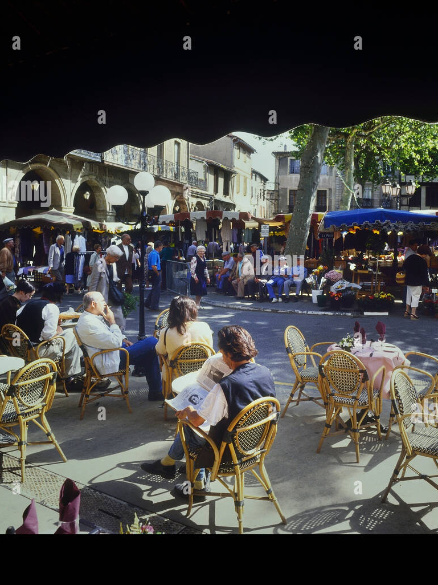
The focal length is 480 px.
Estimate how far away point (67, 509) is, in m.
1.670
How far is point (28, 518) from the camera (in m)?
1.618
